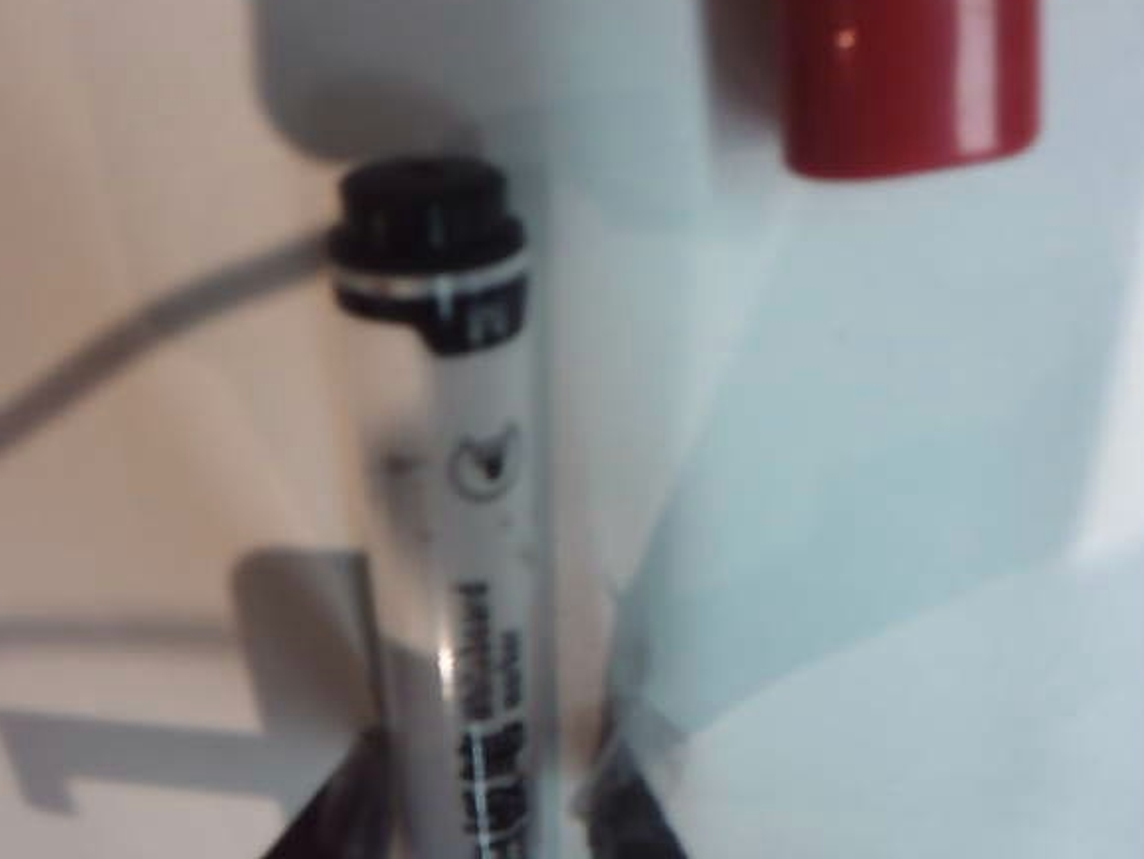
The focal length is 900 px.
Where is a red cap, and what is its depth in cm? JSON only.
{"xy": [905, 40], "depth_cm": 5.3}
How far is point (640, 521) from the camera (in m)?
0.09
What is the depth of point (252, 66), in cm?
7.3
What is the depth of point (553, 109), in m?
0.07
